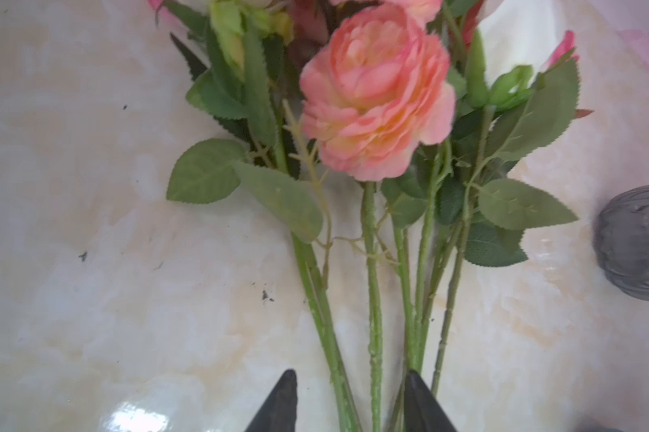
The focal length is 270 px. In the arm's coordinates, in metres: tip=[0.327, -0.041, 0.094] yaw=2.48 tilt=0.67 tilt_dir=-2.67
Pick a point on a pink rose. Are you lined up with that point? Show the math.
Pink rose: pixel (378, 92)
Spot straight below the gripper: (303, 333)
Gap right in the picture ≈ 0.015 m
Gap up in the picture ≈ 0.107 m
Picture right, in the arm's axes = (cos(yaw), sin(yaw)) = (cos(2.48), sin(2.48)) = (-0.789, 0.614)
Picture up, in the arm's axes = (-sin(yaw), cos(yaw)) = (-0.614, -0.789)
Move = gap right × picture right + gap up × picture up = 0.015 × (-0.789, 0.614) + 0.107 × (-0.614, -0.789) = (-0.078, -0.075) m
Goal = tip + move = (0.327, -0.041) + (-0.078, -0.075) = (0.249, -0.116) m
Distance to move = √((-0.078)² + (-0.075)²) = 0.108 m
Lined up (within 0.02 m)? 0.108 ≥ 0.02, so no
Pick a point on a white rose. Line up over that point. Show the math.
White rose: pixel (521, 32)
Spot straight below the gripper: (303, 333)
Gap right in the picture ≈ 0.112 m
Gap up in the picture ≈ 0.167 m
Picture right, in the arm's axes = (cos(yaw), sin(yaw)) = (cos(2.48), sin(2.48)) = (-0.789, 0.614)
Picture up, in the arm's axes = (-sin(yaw), cos(yaw)) = (-0.614, -0.789)
Move = gap right × picture right + gap up × picture up = 0.112 × (-0.789, 0.614) + 0.167 × (-0.614, -0.789) = (-0.191, -0.063) m
Goal = tip + move = (0.327, -0.041) + (-0.191, -0.063) = (0.136, -0.104) m
Distance to move = √((-0.191)² + (-0.063)²) = 0.201 m
Lined up to begin with (within 0.02 m)? 0.201 ≥ 0.02, so no
